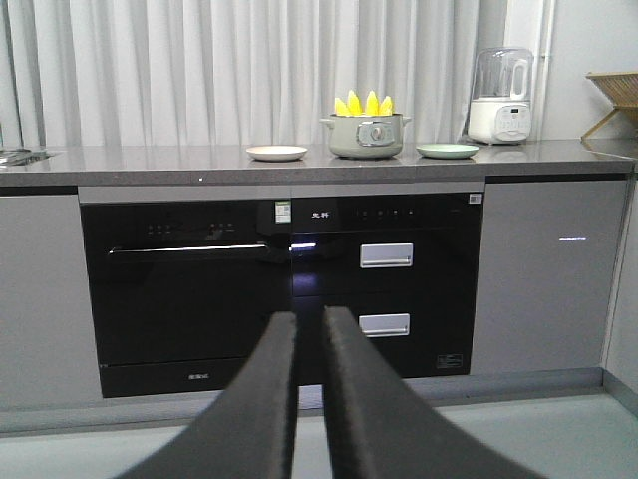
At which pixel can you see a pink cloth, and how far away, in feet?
pink cloth not found
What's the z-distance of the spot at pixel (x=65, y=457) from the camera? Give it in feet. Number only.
4.9
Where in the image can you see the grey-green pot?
(x=366, y=136)
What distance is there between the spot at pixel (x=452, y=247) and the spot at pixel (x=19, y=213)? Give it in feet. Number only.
3.9
